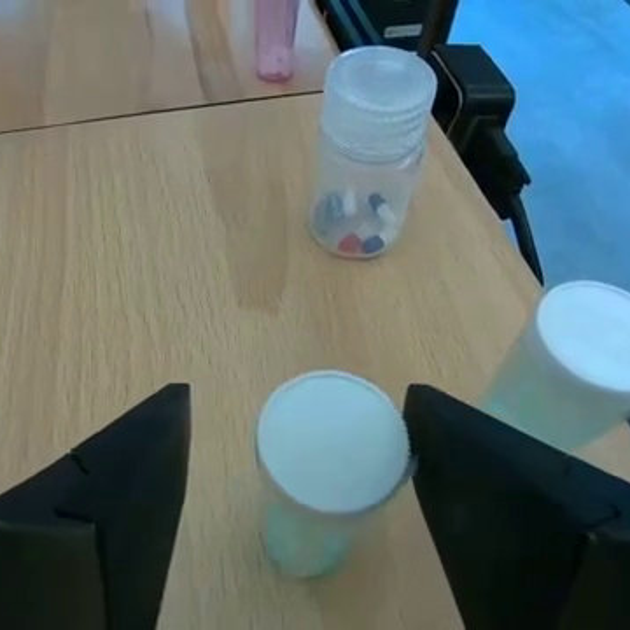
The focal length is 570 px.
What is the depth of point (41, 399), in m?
0.171
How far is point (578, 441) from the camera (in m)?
0.123
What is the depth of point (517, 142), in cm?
153.8
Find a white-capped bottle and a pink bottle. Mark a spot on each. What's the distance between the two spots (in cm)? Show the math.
White-capped bottle: pixel (331, 459), depth ≈ 9.7 cm
Pink bottle: pixel (275, 41), depth ≈ 33.0 cm
Difference in the image plane ≈ 18.8 cm
Depth difference = 33.0 - 9.7 = 23.3 cm
Total distance = sqrt(difference in the image plane^2 + depth difference^2) = sqrt(18.8^2 + 23.3^2) = 29.9 cm
